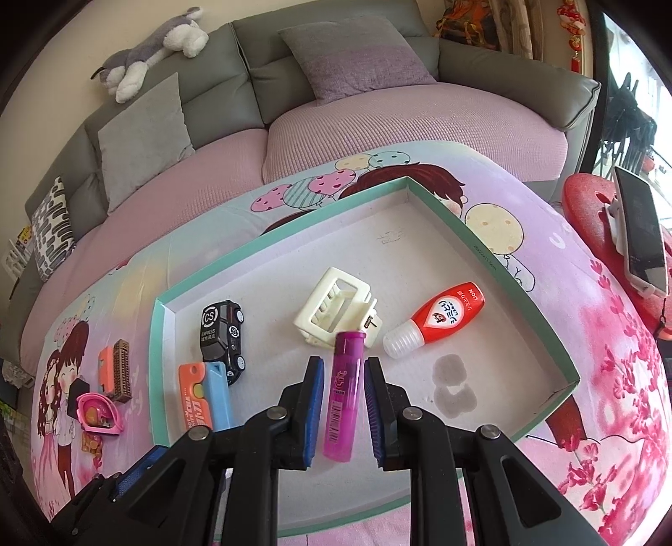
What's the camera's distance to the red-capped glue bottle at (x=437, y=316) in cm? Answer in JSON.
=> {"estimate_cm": 15.6}
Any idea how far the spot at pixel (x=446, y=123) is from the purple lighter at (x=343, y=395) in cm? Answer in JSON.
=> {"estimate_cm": 52.1}
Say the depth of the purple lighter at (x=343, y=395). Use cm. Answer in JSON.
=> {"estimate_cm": 13.7}
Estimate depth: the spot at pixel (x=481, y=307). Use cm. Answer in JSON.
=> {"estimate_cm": 15.8}
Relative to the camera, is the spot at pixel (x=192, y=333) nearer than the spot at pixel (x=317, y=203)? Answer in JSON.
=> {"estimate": true}
